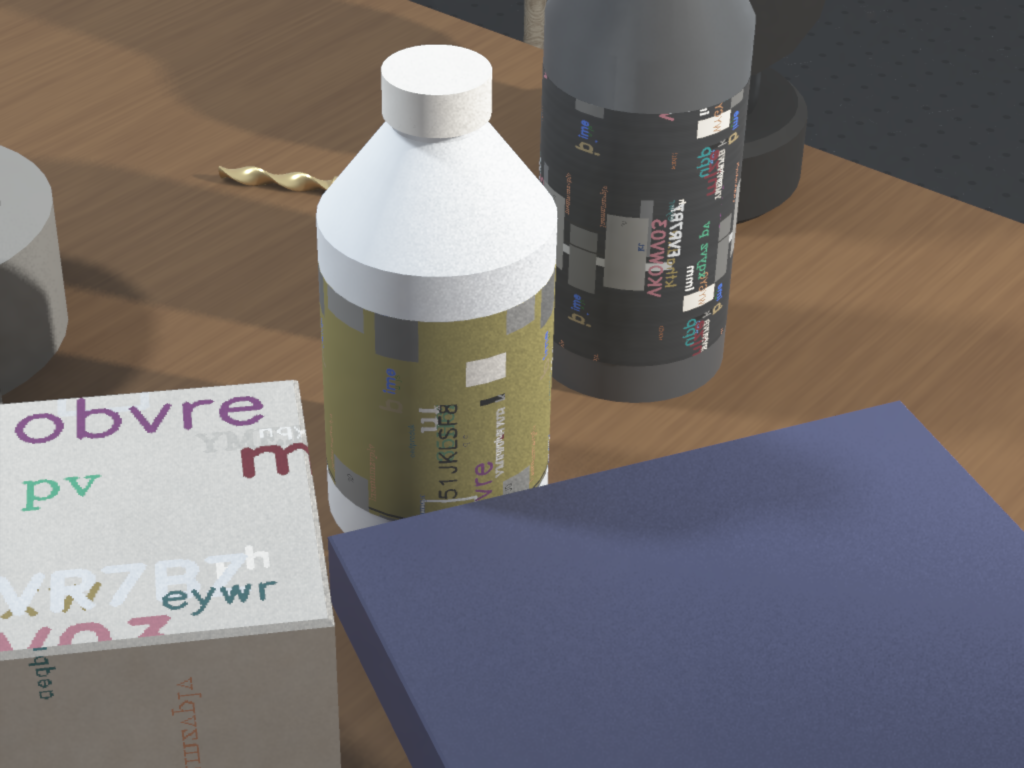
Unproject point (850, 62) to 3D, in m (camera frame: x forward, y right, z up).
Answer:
(2.907, 0.490, 0.465)

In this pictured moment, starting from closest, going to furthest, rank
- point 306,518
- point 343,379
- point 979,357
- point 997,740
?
point 306,518, point 997,740, point 343,379, point 979,357

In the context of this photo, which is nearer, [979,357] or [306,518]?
[306,518]

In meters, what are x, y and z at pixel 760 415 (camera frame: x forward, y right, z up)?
(0.668, 0.083, -0.010)

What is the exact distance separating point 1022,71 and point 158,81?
2246 millimetres

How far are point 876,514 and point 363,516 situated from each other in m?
0.151

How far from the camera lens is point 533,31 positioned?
2.551 m

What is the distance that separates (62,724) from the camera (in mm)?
259

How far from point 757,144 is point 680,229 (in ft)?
0.418

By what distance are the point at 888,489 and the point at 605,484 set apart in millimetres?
84

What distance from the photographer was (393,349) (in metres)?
0.559

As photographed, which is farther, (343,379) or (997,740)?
(343,379)

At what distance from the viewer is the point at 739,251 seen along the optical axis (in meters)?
0.752

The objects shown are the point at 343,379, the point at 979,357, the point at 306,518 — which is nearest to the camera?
the point at 306,518

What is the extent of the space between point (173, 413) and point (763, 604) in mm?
291

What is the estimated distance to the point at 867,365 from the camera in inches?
27.27

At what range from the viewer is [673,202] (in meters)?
0.628

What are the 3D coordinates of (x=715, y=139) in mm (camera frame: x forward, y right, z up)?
(622, 63, 76)

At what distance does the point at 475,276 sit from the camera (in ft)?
1.790

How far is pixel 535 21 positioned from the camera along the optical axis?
2.543 m

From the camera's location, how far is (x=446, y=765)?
0.501m

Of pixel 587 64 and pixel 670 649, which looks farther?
pixel 587 64

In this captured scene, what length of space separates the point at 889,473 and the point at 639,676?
0.119 metres
